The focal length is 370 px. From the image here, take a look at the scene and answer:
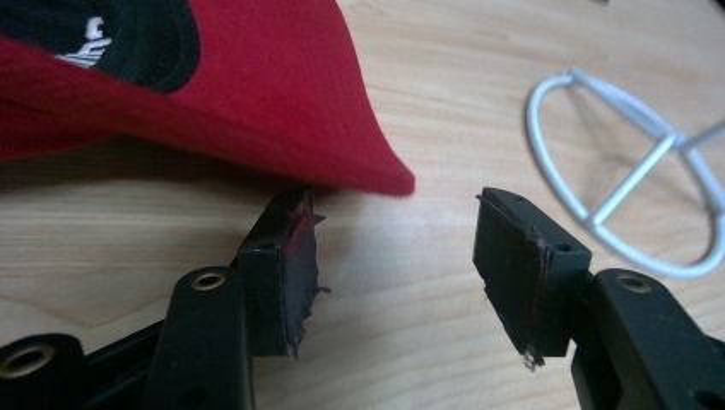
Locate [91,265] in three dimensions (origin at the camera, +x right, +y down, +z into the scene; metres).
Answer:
(-0.078, 0.017, 0.105)

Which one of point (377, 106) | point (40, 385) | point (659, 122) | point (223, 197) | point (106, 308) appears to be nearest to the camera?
point (40, 385)

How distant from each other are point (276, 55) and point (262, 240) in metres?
0.11

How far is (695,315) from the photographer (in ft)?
0.58

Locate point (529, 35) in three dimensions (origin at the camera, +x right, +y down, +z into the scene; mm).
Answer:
(117, -120, 259)

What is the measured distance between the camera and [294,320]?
0.08 m

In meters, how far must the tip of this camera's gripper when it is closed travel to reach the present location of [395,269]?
0.03

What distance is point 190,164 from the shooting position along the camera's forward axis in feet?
0.43

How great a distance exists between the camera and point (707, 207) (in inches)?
8.88

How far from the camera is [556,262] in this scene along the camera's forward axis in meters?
0.07

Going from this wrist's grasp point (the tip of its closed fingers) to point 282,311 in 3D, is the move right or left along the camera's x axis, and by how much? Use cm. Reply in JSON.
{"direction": "left", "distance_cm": 2.5}

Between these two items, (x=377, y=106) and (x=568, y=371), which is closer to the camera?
(x=568, y=371)

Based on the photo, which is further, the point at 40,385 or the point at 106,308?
the point at 106,308

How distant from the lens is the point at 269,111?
0.459 ft

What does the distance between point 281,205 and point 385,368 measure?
0.212 ft

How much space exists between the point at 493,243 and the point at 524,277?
16 millimetres

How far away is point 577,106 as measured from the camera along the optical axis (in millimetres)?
233

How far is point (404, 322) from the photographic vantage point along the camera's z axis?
0.13m

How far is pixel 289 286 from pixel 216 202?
64 mm

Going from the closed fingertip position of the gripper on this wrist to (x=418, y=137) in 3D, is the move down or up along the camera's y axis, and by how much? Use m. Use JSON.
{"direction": "up", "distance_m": 0.039}

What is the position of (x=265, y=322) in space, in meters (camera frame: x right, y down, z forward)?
(-0.019, 0.023, 0.073)

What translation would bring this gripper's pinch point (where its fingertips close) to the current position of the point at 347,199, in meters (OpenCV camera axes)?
(-0.015, -0.010, 0.031)

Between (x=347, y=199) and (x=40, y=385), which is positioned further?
(x=347, y=199)

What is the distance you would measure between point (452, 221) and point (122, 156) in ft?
0.41

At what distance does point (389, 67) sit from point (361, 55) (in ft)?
0.05

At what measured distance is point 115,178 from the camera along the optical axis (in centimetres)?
11.9

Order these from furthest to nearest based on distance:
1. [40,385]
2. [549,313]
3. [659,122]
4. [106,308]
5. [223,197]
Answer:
[659,122] > [223,197] > [106,308] > [549,313] > [40,385]
